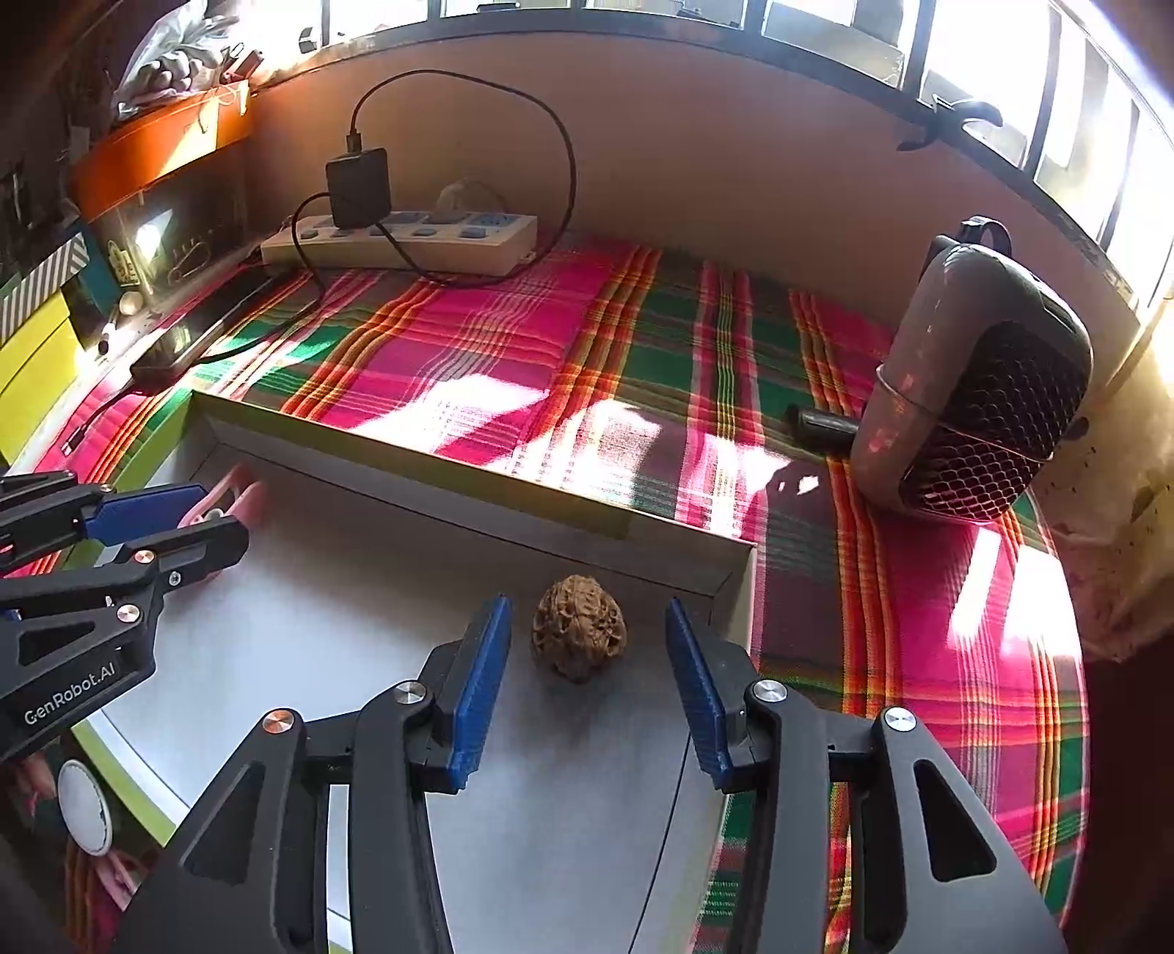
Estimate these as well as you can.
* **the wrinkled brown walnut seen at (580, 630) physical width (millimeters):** 27
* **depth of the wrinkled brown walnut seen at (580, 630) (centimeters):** 11.3
